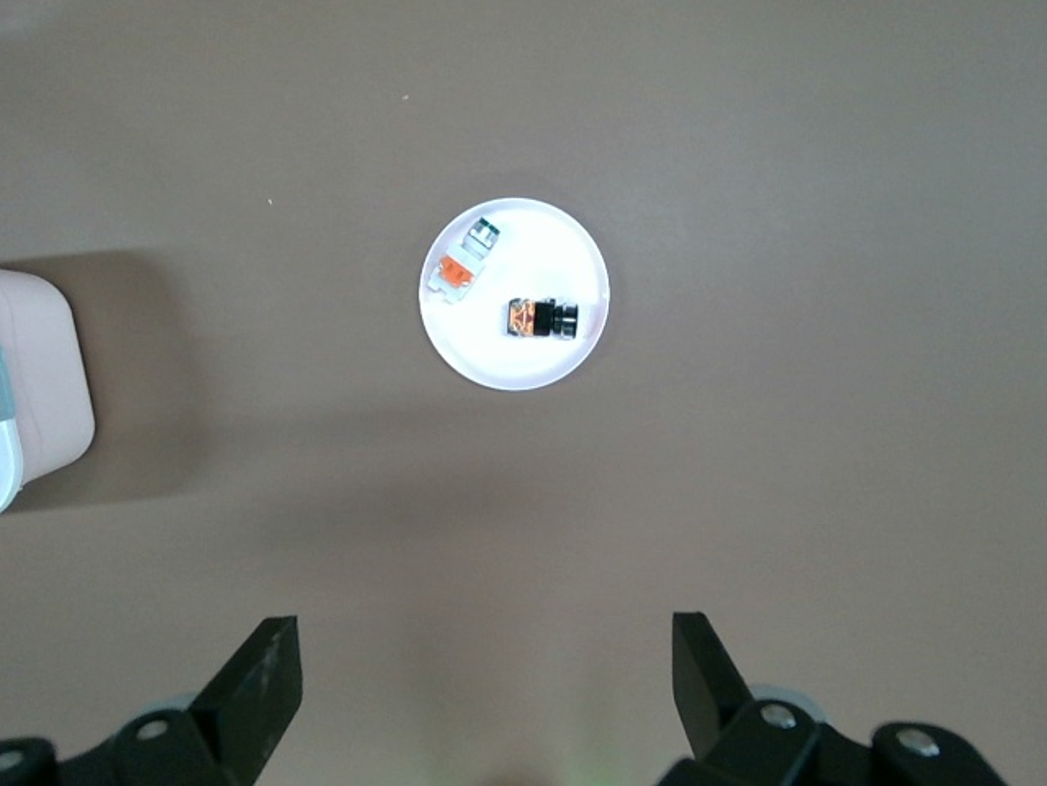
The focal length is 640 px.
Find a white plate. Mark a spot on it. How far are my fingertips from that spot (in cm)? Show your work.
Where the fingertips would meet: pixel (485, 626), depth ≈ 16.4 cm
White plate: pixel (543, 257), depth ≈ 62.5 cm
Ahead = object depth - fingertip depth = 62.5 - 16.4 = 46.1 cm
Right of the fingertips ≈ 2.7 cm
Down from the fingertips ≈ -19.5 cm
Distance = sqrt(ahead^2 + right^2 + down^2) = sqrt(46.1^2 + 2.7^2 + (-19.5)^2) = 50.1 cm
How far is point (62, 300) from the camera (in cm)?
62.9
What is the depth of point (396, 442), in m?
0.66
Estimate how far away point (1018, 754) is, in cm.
69.6
